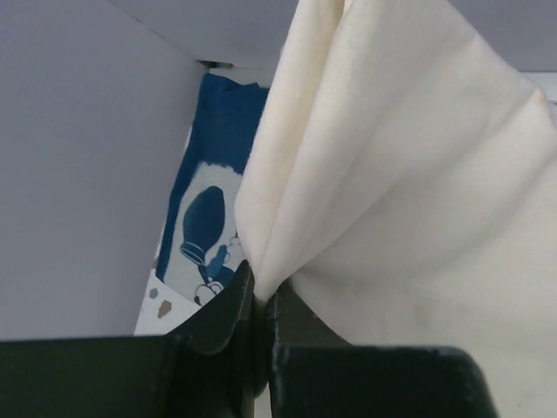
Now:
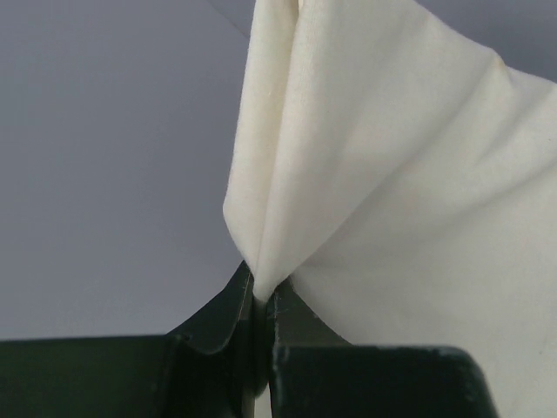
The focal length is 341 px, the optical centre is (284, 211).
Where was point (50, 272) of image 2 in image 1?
out of view
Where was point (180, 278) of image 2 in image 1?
[46, 235]
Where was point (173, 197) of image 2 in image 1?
[22, 153]
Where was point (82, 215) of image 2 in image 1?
out of view
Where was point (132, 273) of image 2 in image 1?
out of view
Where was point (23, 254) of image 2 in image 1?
out of view
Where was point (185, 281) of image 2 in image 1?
[53, 238]
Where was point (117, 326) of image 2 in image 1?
out of view
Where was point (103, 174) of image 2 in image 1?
out of view
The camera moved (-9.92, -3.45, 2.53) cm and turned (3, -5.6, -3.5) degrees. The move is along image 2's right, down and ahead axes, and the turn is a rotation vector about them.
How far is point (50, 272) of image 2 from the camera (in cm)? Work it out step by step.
In image 1: out of view, so can't triangulate
Estimated depth ≈ 23.0 cm
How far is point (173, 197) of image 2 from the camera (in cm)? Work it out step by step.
In image 1: (22, 153)
Lens distortion: small
Without the rotation = (22, 153) rotated by (-3, 5.6, 3.5) degrees = (76, 161)
Disparity in x = 76 - 173 = -97 px
Pixels from centre = 76 - 284 = -208 px
Depth = (focal length * move right - pixels from centre * move ahead) / disparity = (341 * (-9.92) - (-208) * 2.53) / (-97) = (-3382.72 - (-526.24)) / (-97) = -2856.48 / (-97) = 29.4 cm
